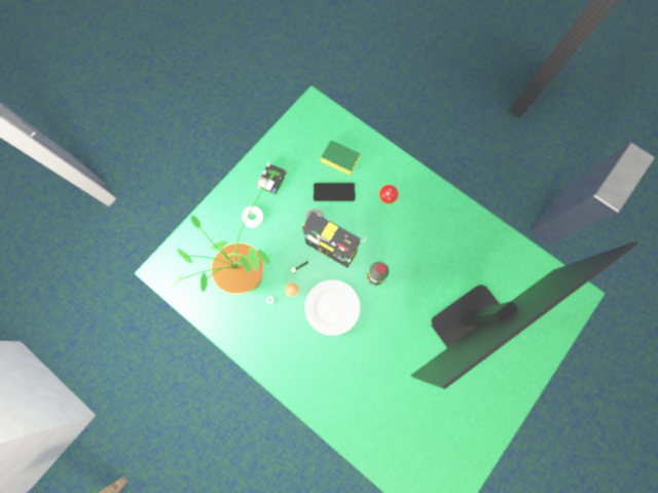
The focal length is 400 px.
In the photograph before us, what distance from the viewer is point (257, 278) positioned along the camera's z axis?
1.138m

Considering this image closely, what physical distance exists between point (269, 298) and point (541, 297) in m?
0.758

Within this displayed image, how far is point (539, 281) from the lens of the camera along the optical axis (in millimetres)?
1135

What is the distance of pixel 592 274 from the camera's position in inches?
32.96

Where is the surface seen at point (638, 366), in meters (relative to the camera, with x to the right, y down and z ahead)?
(1.632, 0.630, 2.099)

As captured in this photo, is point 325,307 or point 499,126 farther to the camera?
point 499,126

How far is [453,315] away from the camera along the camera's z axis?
4.052 feet

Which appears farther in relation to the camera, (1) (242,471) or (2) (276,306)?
(1) (242,471)

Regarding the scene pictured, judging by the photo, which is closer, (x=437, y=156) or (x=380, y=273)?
(x=380, y=273)

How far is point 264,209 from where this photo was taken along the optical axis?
1.332 metres

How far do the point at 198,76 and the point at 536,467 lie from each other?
2.917m

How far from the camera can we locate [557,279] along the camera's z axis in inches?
39.41

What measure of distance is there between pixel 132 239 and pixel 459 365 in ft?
6.604

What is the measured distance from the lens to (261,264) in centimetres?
114.8

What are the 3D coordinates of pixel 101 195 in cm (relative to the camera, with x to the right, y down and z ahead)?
(-126.2, -28.2, 221.1)

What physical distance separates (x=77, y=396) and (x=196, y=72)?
200.3 centimetres

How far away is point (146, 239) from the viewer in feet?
7.447
